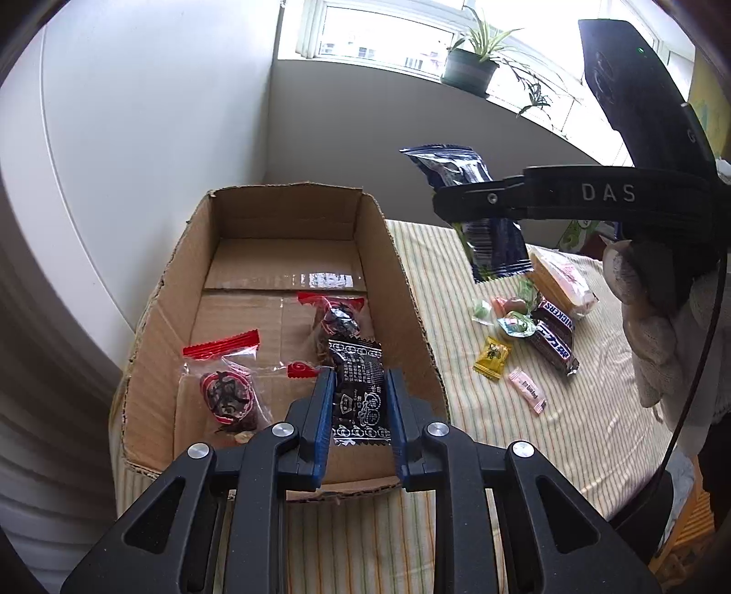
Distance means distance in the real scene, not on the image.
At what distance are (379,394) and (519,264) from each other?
0.354 ft

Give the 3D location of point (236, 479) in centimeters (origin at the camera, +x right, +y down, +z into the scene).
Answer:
(-3.5, 5.0, 6.3)

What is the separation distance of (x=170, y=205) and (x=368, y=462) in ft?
0.939

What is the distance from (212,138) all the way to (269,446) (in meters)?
0.381

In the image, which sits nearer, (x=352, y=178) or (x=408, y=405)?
(x=408, y=405)

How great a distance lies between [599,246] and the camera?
0.730 m

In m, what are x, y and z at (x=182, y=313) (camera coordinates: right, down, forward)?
(-0.136, 0.008, 0.185)

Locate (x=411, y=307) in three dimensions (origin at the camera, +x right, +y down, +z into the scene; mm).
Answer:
(33, 3, 180)

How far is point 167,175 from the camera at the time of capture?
0.204 metres

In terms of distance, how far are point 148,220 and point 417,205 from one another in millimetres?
741

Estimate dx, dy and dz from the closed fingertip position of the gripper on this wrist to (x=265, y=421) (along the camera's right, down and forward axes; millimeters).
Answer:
(-58, 38, 26)

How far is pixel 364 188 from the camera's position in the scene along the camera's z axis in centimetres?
74.1

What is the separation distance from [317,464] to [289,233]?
10.16 inches

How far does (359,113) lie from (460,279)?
1.739 feet

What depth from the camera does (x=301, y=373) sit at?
0.180 metres

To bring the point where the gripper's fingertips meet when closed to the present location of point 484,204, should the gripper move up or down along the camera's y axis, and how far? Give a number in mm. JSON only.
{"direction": "up", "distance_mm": 81}

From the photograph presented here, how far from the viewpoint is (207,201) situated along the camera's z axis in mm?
228

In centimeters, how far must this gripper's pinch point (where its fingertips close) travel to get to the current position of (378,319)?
10.2

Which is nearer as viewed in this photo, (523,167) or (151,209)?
(151,209)

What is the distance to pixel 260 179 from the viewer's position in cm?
61.4

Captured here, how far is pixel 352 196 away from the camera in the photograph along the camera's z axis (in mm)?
273

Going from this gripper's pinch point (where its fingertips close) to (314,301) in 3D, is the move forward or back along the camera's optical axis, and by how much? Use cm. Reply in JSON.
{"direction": "forward", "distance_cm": 8.3}

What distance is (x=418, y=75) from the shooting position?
510mm

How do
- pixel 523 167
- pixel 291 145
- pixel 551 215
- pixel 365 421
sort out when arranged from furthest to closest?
pixel 523 167, pixel 291 145, pixel 365 421, pixel 551 215

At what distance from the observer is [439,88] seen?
52.7 centimetres

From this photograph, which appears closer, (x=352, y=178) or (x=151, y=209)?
(x=151, y=209)

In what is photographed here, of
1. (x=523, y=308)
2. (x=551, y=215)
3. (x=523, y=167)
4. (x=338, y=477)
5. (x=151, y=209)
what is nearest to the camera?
(x=551, y=215)
